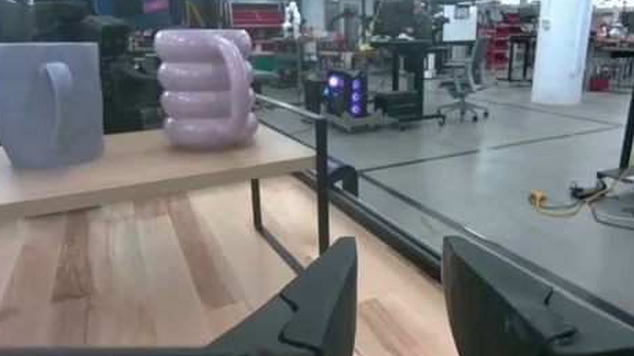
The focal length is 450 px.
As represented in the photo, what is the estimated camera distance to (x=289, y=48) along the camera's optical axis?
496.6 centimetres

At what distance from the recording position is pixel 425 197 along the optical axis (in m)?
3.050

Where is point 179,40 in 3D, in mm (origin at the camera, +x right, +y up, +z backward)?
(-117, 118, -394)

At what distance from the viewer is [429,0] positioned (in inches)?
185.64

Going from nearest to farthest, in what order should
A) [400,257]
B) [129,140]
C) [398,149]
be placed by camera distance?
[129,140] → [400,257] → [398,149]

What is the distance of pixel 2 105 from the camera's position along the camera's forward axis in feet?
1.193

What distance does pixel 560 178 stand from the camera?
323.8 cm

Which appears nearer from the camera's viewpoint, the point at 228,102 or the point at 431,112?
the point at 228,102

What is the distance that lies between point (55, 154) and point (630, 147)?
12.017ft

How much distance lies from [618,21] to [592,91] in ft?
3.467

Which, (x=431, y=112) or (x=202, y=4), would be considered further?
(x=431, y=112)

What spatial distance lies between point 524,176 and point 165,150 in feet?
11.080

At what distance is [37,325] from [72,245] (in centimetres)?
17.4

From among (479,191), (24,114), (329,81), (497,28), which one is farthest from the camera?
(497,28)

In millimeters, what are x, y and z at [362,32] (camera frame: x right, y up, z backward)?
(493, 1557, -4738)

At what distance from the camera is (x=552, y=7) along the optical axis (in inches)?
186.82

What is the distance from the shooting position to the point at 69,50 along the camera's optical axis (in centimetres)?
36.9

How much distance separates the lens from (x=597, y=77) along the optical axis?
5585 mm

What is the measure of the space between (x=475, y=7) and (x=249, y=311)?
5265 mm

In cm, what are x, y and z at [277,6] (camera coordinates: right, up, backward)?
(-41.2, 182.4, -477.7)

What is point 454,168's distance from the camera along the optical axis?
3.581 m

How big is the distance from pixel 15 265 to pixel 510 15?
5.727 metres

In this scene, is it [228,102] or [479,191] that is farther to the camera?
[479,191]
